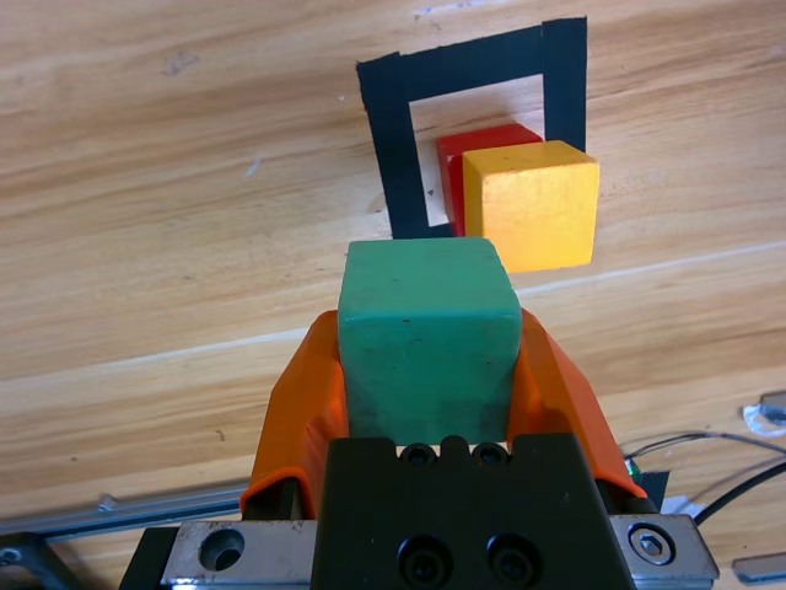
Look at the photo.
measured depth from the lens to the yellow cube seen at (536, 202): 6in
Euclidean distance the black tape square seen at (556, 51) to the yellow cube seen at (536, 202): 4in
